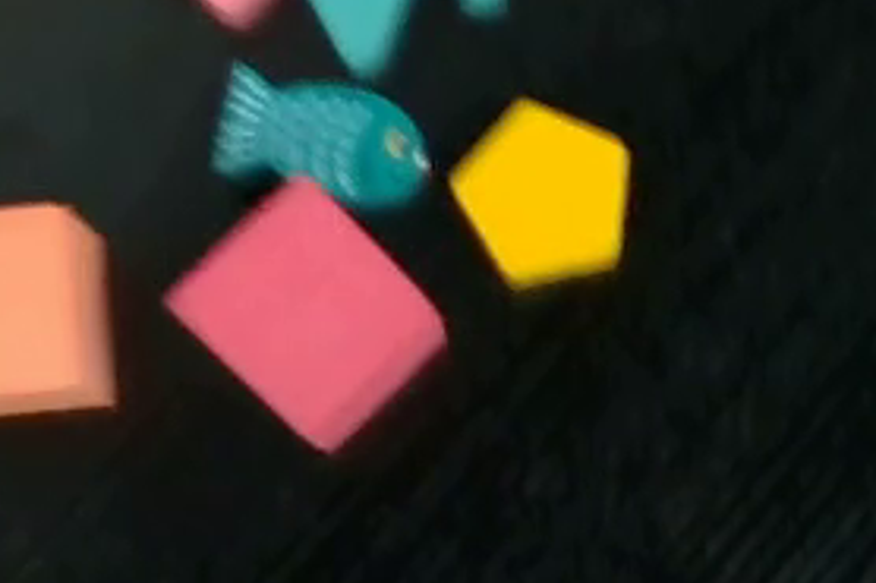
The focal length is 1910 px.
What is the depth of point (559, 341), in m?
0.390
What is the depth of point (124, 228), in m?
0.393
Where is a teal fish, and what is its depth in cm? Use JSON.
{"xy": [341, 137], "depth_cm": 38.2}
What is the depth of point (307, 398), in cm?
35.9
